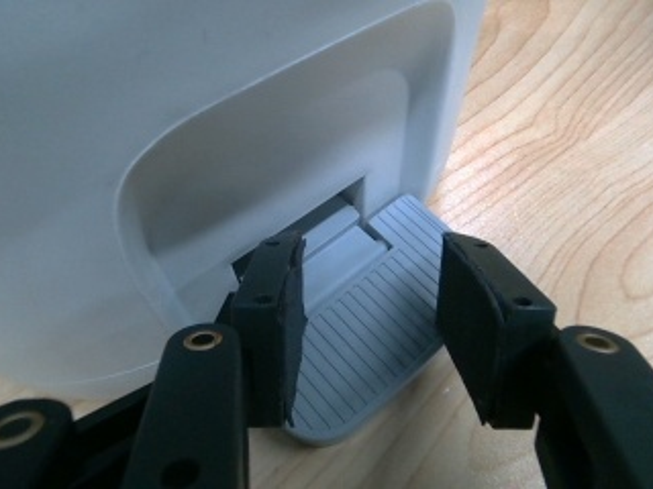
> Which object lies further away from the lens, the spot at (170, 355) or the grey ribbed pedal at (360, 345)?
the grey ribbed pedal at (360, 345)
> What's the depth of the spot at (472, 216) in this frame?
144 mm
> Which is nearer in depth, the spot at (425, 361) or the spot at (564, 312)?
the spot at (425, 361)
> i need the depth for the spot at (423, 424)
106 mm
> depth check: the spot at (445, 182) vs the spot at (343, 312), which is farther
the spot at (445, 182)
